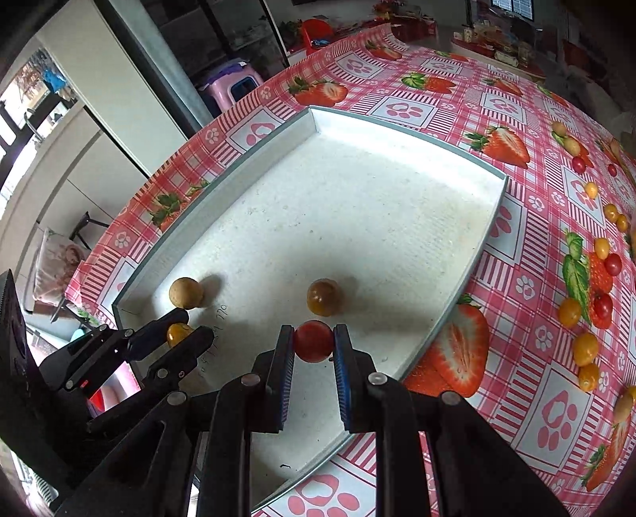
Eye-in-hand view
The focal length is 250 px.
If the small dark brown fruit @ column 323, row 293 were pushed sideways until it fit snugly against the tan fruit @ column 186, row 291, which way would it travel in the photo, left or right?
=> Left
With zero at the image's left edge, would a horizontal ruler reading at the red tomato @ column 314, row 336 exceed one at the tan fruit @ column 186, row 291?
=> Yes
